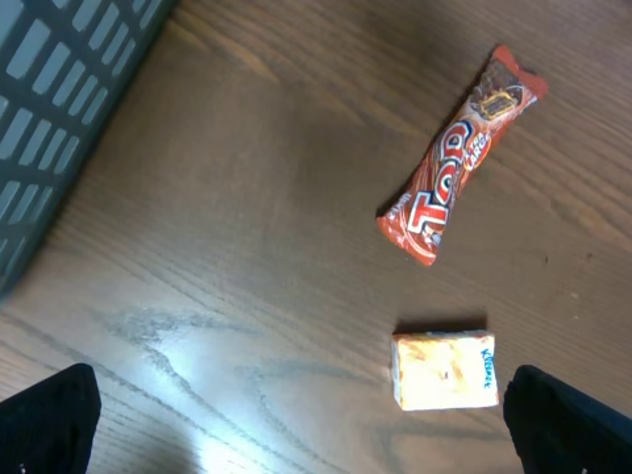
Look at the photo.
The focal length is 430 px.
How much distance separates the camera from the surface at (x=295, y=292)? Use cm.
It's roughly 33.0 cm from the lens.

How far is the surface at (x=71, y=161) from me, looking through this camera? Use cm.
I'd say 28.2 cm.

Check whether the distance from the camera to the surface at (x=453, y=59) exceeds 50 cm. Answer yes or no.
No.

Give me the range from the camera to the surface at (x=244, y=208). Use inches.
It's roughly 12.9 in from the lens.

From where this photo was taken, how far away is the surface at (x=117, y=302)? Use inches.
Maybe 12.5 in.

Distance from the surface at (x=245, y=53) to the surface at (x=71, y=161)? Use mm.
Just about 151 mm.

